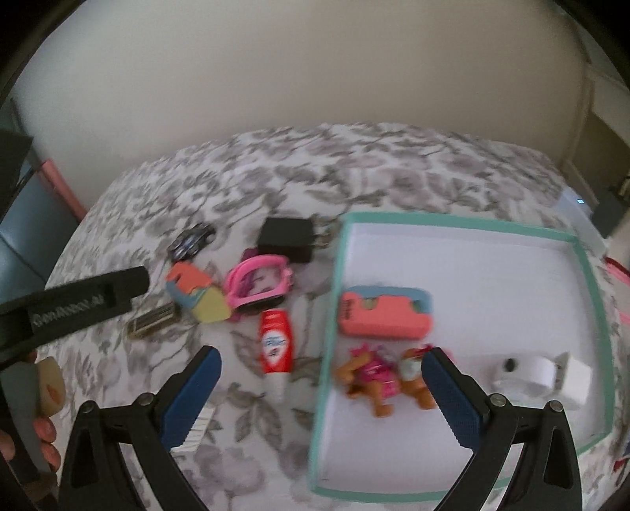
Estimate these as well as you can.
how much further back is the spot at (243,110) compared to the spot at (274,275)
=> 199 mm, approximately.
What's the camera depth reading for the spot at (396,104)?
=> Close to 366 mm.
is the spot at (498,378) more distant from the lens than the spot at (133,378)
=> nope
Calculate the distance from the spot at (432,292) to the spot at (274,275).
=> 150 mm
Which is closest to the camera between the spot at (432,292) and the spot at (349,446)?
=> The spot at (349,446) is the nearer one.
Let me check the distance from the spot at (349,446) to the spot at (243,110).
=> roughly 613 mm
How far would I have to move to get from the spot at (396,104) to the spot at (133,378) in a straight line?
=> That's roughly 601 mm.
